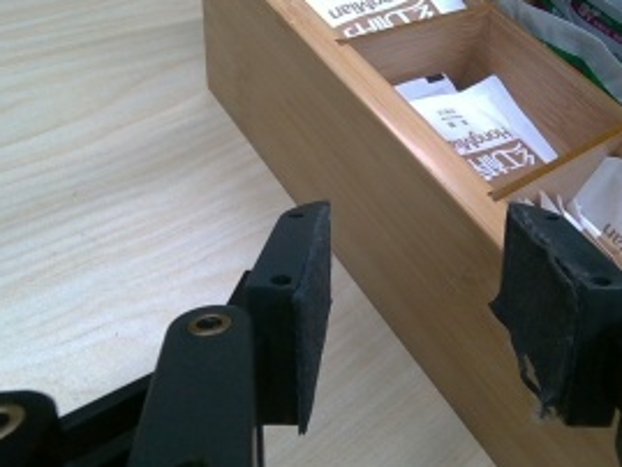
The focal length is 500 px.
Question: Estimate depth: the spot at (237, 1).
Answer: 184 millimeters.

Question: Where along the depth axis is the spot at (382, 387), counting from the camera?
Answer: 168 millimeters.

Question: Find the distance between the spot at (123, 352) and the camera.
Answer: 170 millimeters.

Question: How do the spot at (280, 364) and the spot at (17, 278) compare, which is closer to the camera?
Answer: The spot at (280, 364).

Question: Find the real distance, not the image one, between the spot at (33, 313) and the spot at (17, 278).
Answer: 15 millimeters.

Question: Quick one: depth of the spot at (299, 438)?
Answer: 157 millimeters.

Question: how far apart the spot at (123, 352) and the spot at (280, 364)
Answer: 109 millimeters.

